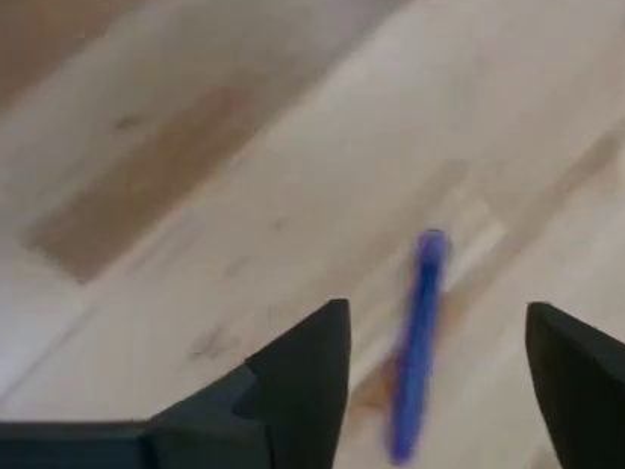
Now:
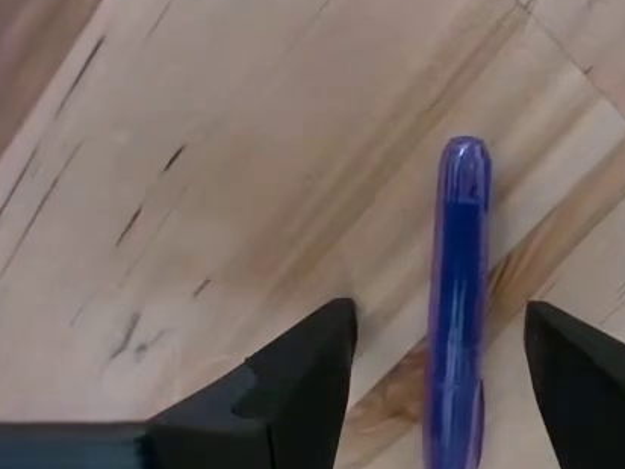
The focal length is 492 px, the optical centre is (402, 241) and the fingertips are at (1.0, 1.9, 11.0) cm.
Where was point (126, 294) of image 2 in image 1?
[218, 315]
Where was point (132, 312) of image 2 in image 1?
[218, 328]
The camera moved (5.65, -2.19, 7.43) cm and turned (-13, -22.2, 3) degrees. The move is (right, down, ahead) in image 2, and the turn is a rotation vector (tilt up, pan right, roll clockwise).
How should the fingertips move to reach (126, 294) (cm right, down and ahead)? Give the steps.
In image 1: (218, 315)
Lens distortion: small
Corrected for the turn = (218, 315) rotated by (13, 22.2, -3) degrees = (419, 204)
Shift in x = 419 - 126 = 293 px
Pixels from centre = 419 - 402 = 17 px
Depth = (focal length * move right - pixels from centre * move ahead) / shift = (492 * 5.65 - 17 * 7.43) / 293 = (2779.8 - 126.31) / 293 = 2653.49 / 293 = 9.1 cm
Right of the camera = (x - centre x) * depth / focal length = (126 - 402) * 9.1 / 492 = -5.1 cm
Down from the camera = (y - centre y) * depth / focal length = (294 - 241) * 9.1 / 492 = 1.0 cm
Offset = (right, down, depth) - fingertips = (-5.1, 1.0, 9.1) - (1.0, 1.9, 11.0) = (-6.1, -0.9, -1.9) cm
Between the fingers? no
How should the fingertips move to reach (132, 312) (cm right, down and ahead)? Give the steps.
In image 1: (218, 328)
Lens distortion: small
Corrected for the turn = (218, 328) rotated by (13, 22.2, -3) degrees = (420, 216)
Shift in x = 420 - 132 = 288 px
Pixels from centre = 420 - 402 = 18 px
Depth = (focal length * move right - pixels from centre * move ahead) / shift = (492 * 5.65 - 18 * 7.43) / 288 = (2779.8 - 133.74) / 288 = 2646.06 / 288 = 9.2 cm
Right of the camera = (x - centre x) * depth / focal length = (132 - 402) * 9.2 / 492 = -5.0 cm
Down from the camera = (y - centre y) * depth / focal length = (312 - 241) * 9.2 / 492 = 1.3 cm
Offset = (right, down, depth) - fingertips = (-5.0, 1.3, 9.2) - (1.0, 1.9, 11.0) = (-6.0, -0.6, -1.8) cm
Between the fingers? no
